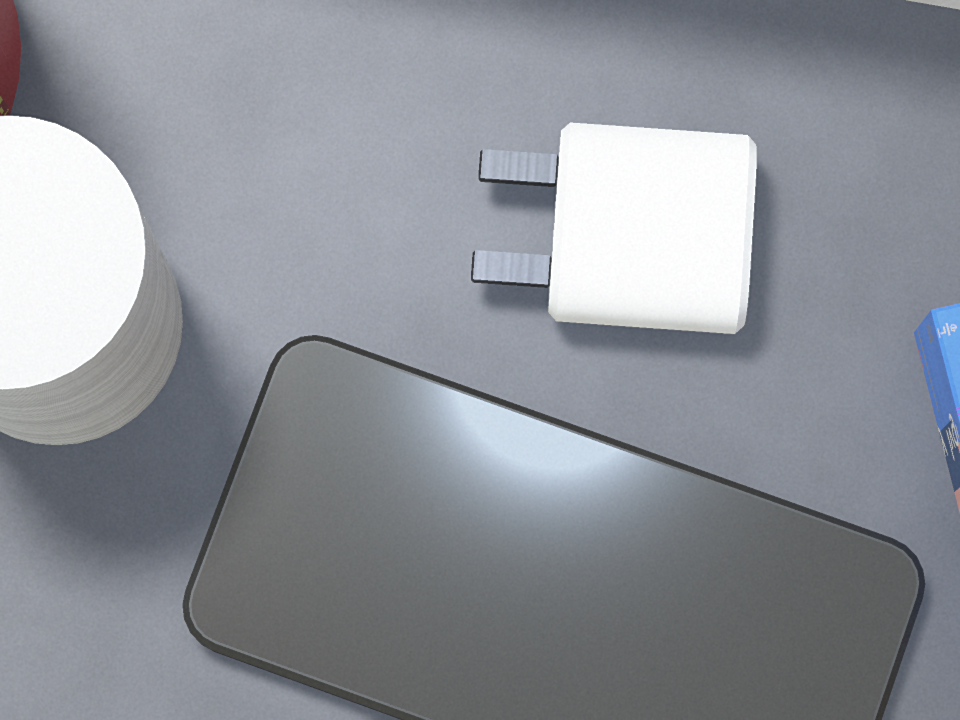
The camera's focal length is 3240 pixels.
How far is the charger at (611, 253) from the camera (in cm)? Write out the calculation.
Real size ~ 4.2 cm
Edges: (606, 324), (621, 126)
Size in pixels = sqrt((621 - 606)**2 + (324 - 126)**2) = 199 px
Depth = focal length * real size / size in pixels = 3240 * 4.2 / 199 = 68.4 cm
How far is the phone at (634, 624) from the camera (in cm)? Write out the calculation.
Real size ~ 14.6 cm
Edges: (227, 479), (883, 713)
Size in pixels = sqrt((883 - 227)**2 + (713 - 479)**2) = 696 px
Depth = focal length * real size / size in pixels = 3240 * 14.6 / 696 = 68.0 cm
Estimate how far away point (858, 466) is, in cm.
69.2
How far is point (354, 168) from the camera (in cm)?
70.2
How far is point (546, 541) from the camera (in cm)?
68.1
